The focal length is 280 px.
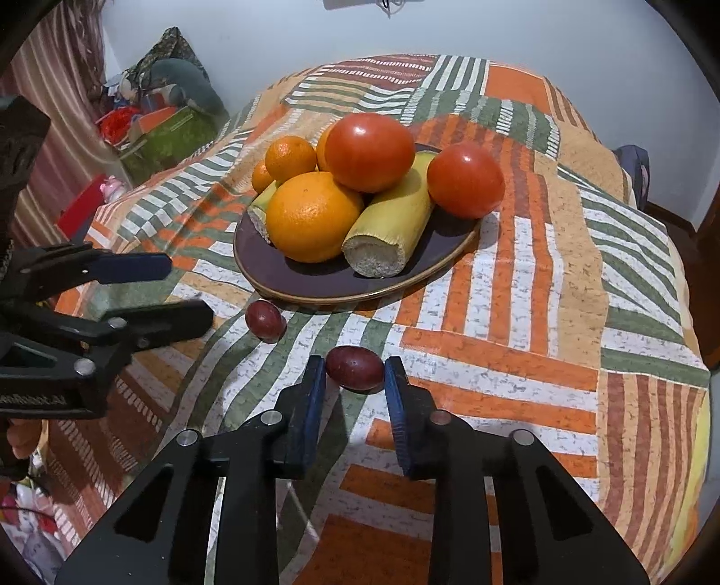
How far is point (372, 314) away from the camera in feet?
0.475

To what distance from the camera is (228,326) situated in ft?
0.539

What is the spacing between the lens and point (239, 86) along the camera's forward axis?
106.1 cm

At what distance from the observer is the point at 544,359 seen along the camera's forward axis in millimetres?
112

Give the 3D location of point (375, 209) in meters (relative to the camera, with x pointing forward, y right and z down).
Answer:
(0.145, 0.013, -0.048)

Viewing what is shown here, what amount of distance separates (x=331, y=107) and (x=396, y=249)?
0.339 metres

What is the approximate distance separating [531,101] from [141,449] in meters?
0.596

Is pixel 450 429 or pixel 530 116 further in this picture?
pixel 530 116

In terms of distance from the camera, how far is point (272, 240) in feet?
0.545

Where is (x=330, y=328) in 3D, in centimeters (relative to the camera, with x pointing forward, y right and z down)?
(14.7, -1.1, 1.6)

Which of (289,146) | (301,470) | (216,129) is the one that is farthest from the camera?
(216,129)

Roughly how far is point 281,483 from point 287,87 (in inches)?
20.99

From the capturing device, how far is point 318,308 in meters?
0.160

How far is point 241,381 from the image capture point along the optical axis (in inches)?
5.38

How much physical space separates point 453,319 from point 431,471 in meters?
0.081

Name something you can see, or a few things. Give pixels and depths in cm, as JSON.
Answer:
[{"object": "dark plate", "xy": [315, 281], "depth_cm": 16.9}]

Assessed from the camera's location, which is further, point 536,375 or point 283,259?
point 283,259

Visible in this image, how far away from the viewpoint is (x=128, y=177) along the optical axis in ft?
3.675
